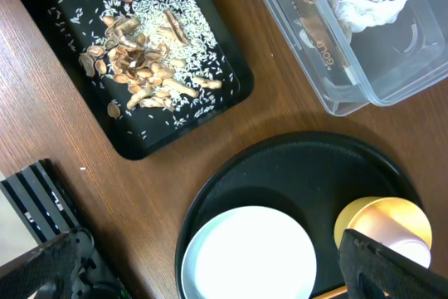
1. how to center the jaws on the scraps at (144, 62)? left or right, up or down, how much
8.5 centimetres to the left, 2.2 centimetres up
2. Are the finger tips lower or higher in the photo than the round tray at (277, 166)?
lower
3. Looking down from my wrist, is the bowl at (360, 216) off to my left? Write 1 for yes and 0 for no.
0
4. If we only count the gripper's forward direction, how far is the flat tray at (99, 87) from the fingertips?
27.1 centimetres
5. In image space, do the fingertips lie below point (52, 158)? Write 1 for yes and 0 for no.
1
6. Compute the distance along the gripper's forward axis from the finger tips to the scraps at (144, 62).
28.2 centimetres
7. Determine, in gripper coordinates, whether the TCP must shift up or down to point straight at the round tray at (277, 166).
down
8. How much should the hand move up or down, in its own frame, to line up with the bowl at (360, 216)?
15.8 centimetres down
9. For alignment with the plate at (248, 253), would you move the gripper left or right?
right
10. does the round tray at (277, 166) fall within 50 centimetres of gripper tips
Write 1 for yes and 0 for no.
1
